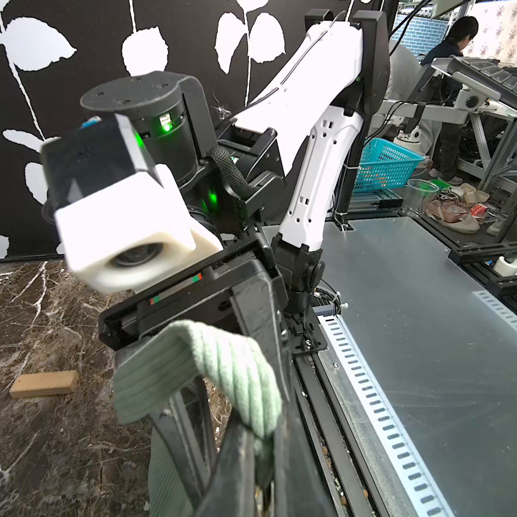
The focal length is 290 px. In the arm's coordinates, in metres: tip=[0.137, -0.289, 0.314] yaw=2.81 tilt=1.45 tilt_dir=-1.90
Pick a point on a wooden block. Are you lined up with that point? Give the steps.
Wooden block: at (52, 383)
Spot straight below the gripper: (265, 414)
Gap right in the image ≈ -0.279 m
Gap up in the image ≈ 0.185 m
Image right, in the arm's axes = (cos(yaw), sin(yaw)) = (cos(2.81), sin(2.81)) = (-0.946, 0.326)
Image up, in the arm's axes = (-sin(yaw), cos(yaw)) = (-0.326, -0.946)
Move = gap right × image right + gap up × image up = -0.279 × (-0.946, 0.326) + 0.185 × (-0.326, -0.946) = (0.204, -0.266) m
New position = tip + move = (0.137, -0.289) + (0.204, -0.266) = (0.341, -0.555) m
Length of the move = √(0.204² + (-0.266)²) = 0.335 m
Lined up (within 0.02 m)? 0.335 ≥ 0.02, so no
